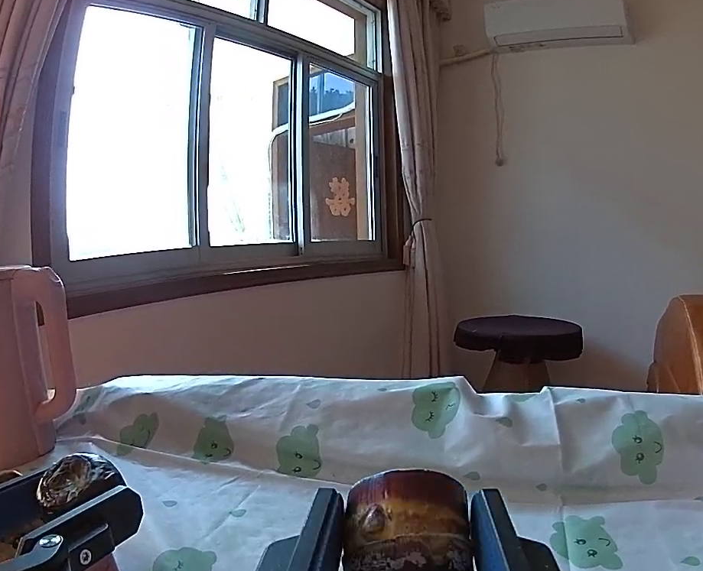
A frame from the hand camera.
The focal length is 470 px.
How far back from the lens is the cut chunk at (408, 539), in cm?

9.4 centimetres.

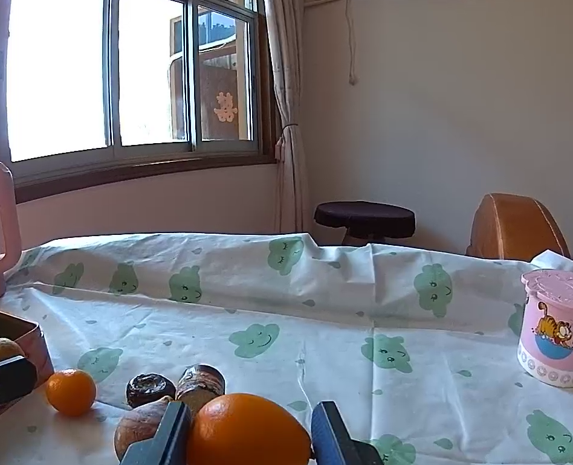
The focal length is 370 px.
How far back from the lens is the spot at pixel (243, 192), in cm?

223.2 centimetres.

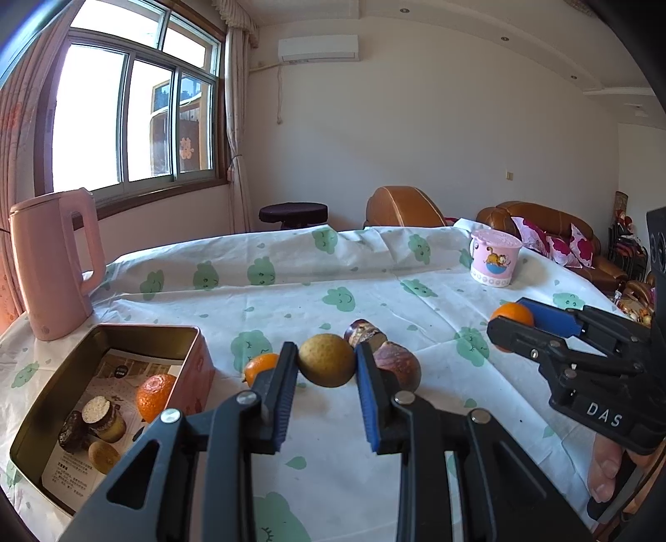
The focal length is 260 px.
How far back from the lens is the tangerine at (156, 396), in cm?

14.4 centimetres.

